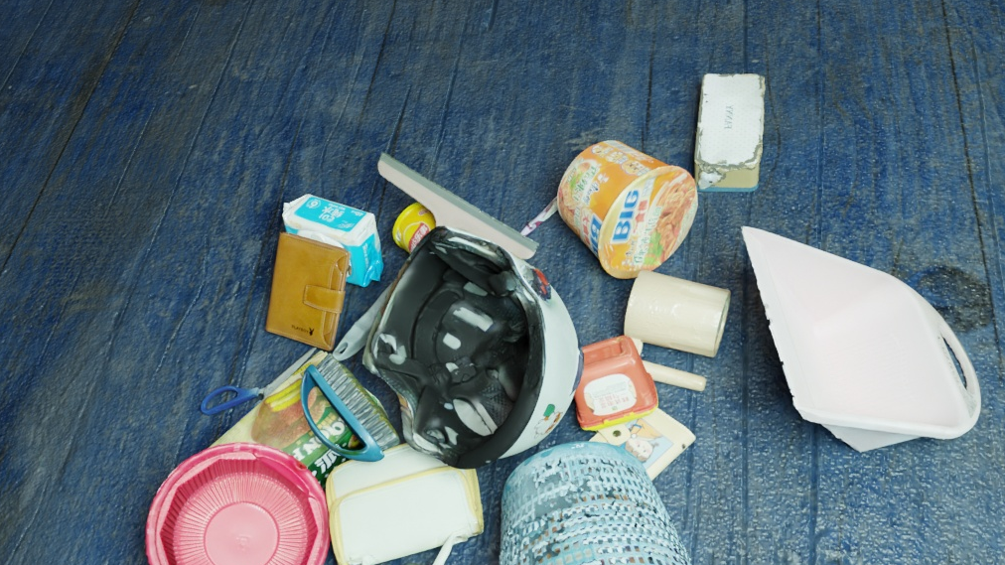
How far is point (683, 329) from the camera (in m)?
1.006
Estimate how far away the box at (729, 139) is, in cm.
120.2
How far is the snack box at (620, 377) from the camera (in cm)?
100.6
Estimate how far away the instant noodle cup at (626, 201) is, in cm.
111.7
